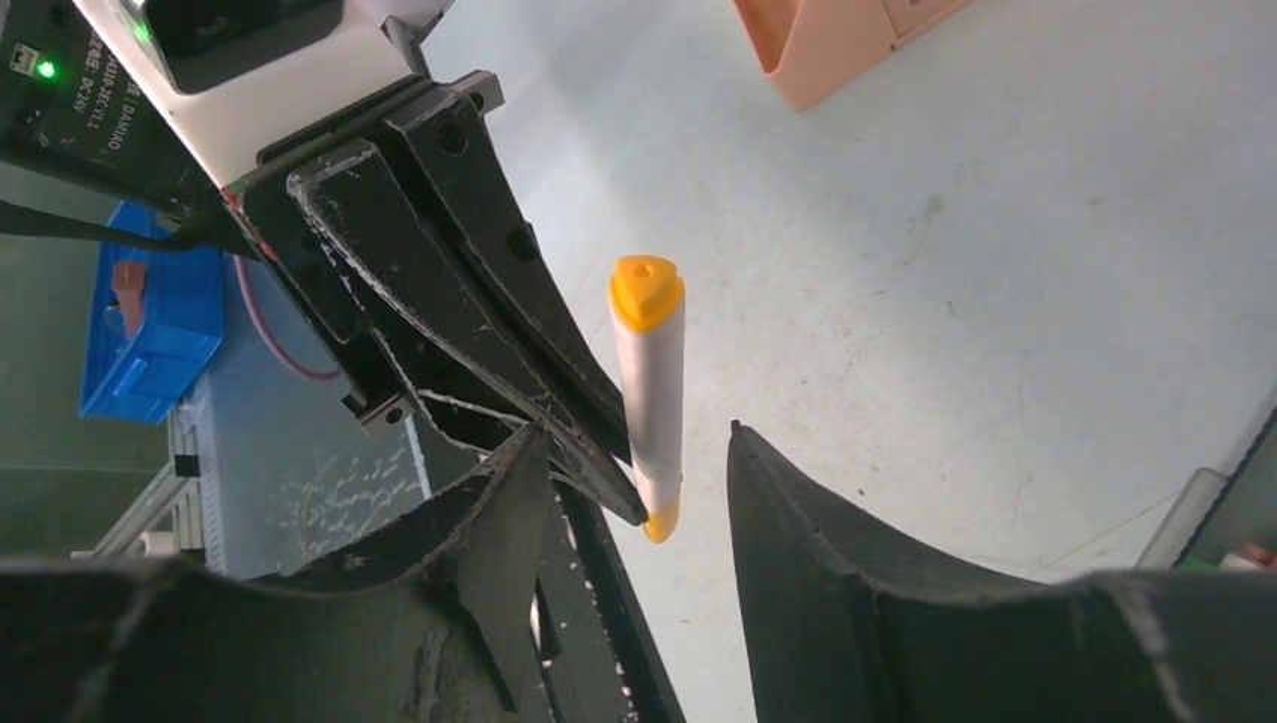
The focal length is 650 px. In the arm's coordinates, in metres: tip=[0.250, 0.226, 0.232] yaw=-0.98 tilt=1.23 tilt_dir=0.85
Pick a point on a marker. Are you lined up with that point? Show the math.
Marker: pixel (645, 286)
Where the gripper would land if it went straight down: (637, 435)
Error right in the image ≈ 0.031 m
Error up in the image ≈ 0.017 m
Image right, in the arm's axes = (cos(yaw), sin(yaw)) = (cos(-0.98), sin(-0.98)) = (0.557, -0.830)
Image up, in the arm's axes = (-sin(yaw), cos(yaw)) = (0.830, 0.557)
Move = error right × image right + error up × image up = 0.031 × (0.557, -0.830) + 0.017 × (0.830, 0.557) = (0.031, -0.016) m
New position = tip + move = (0.250, 0.226) + (0.031, -0.016) = (0.281, 0.210) m
Distance to move = √(0.031² + (-0.016)²) = 0.035 m
Lined up (within 0.02 m)? 0.035 ≥ 0.02, so no
